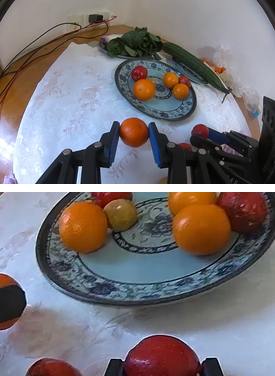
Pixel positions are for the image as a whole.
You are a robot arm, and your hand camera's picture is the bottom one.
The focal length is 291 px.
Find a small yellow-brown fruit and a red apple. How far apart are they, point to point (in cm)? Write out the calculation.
Small yellow-brown fruit: at (120, 215), depth ≈ 19.5 cm
Red apple: at (163, 370), depth ≈ 10.6 cm
Gap in the image plane ≈ 8.8 cm
Depth gap = 19.5 - 10.6 = 8.9 cm
Total distance = sqrt(gap in the image plane^2 + depth gap^2) = sqrt(8.8^2 + 8.9^2) = 12.5 cm
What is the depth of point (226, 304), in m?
0.158
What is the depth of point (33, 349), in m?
0.159
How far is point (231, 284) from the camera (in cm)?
16.6
